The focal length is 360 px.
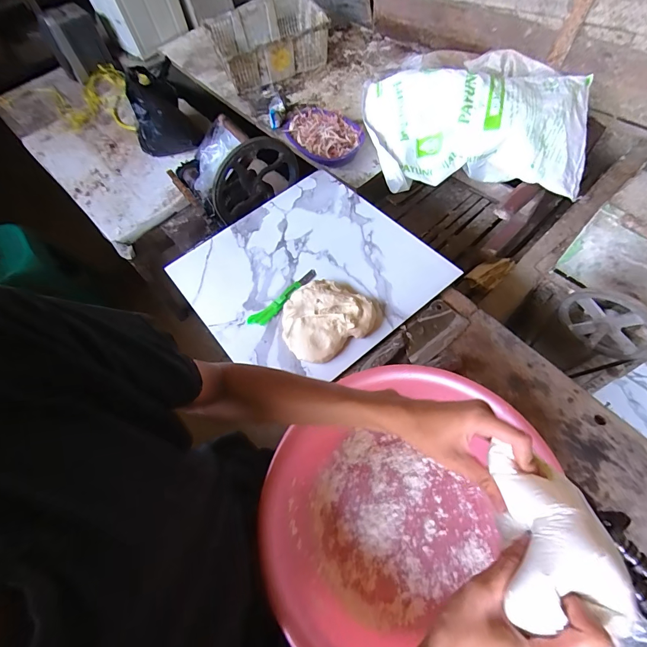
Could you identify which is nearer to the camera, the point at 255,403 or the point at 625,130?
the point at 255,403

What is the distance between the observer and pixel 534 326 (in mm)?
1037

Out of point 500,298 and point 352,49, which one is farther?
point 352,49

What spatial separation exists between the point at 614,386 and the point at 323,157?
1.42 metres

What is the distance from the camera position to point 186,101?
1.47 meters

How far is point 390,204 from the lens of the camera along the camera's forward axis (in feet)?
4.51

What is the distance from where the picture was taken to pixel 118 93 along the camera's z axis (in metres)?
1.58

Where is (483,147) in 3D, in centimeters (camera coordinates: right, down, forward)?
(46.8, -51.5, 106.8)

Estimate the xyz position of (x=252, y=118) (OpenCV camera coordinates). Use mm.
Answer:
(-280, -803, 1431)

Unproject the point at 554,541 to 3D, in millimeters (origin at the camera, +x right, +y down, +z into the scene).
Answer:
(174, 164, 274)

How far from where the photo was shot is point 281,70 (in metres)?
1.48

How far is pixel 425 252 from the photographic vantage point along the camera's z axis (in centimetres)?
80.2

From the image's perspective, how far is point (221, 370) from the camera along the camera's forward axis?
1.396 feet

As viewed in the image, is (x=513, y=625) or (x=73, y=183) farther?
(x=73, y=183)

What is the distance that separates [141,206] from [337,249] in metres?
0.84

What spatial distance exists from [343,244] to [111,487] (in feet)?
2.23

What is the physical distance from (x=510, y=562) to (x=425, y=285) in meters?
0.54

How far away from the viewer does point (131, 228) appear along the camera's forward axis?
1.25 metres

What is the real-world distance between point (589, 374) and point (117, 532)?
1.19 metres

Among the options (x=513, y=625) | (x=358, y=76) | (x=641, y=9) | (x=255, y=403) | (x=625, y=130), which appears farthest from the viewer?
(x=358, y=76)

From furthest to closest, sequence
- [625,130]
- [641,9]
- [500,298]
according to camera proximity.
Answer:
[625,130], [641,9], [500,298]

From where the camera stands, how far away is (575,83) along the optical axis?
3.805ft

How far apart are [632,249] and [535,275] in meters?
0.22
